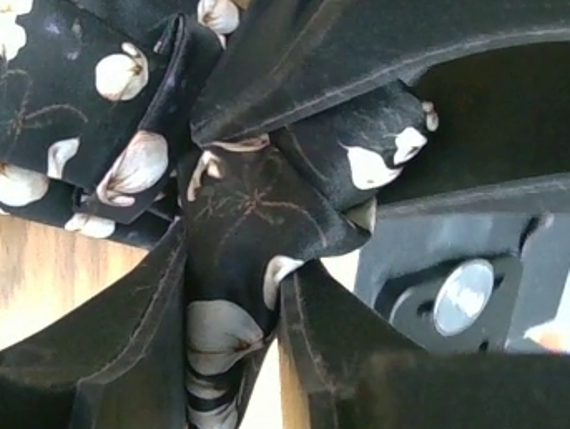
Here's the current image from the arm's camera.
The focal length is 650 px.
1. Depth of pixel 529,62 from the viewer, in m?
About 0.115 m.
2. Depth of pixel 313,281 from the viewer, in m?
About 0.106 m.
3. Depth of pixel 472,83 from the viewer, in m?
About 0.123 m.
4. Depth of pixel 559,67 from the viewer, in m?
About 0.110 m.
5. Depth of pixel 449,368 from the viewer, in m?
About 0.034 m.
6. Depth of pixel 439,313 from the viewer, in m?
About 0.258 m.
